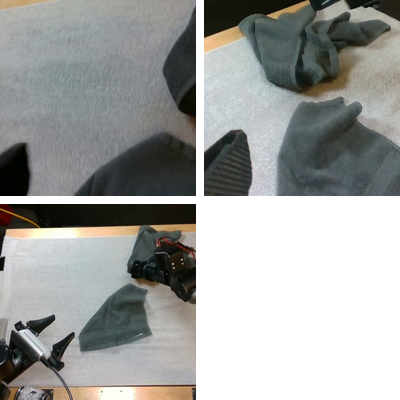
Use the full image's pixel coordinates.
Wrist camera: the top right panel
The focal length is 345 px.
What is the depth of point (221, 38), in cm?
72.7
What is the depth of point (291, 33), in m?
0.686
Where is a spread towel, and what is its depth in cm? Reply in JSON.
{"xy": [338, 156], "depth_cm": 50.7}
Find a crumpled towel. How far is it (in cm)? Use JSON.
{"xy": [299, 48], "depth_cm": 65.1}
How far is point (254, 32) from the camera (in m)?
0.713
